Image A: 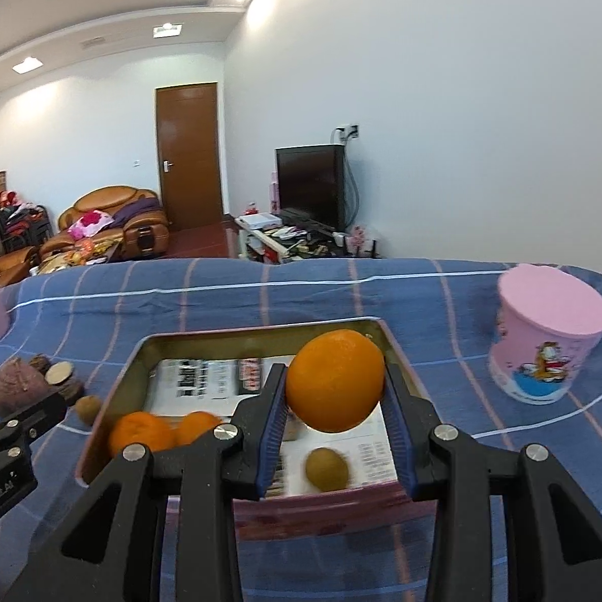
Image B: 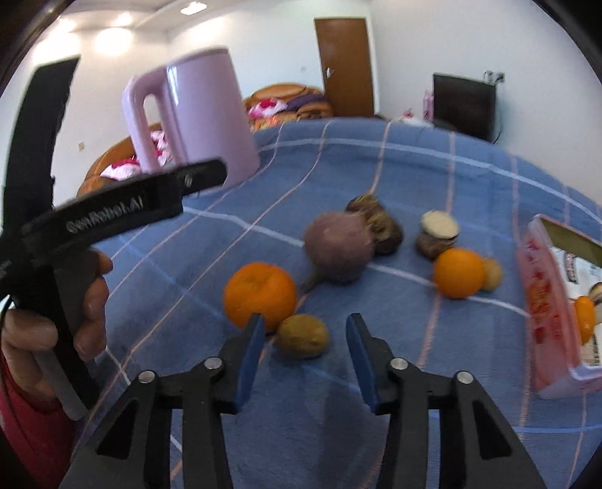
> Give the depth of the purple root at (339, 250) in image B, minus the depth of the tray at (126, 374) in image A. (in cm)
-4.4 cm
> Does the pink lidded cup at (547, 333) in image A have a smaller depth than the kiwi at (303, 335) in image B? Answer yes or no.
no
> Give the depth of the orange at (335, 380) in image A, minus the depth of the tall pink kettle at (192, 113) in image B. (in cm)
-12.9 cm
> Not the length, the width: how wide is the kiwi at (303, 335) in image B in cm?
~3.0 cm
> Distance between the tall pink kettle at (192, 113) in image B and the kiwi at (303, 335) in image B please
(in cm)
~29.3 cm
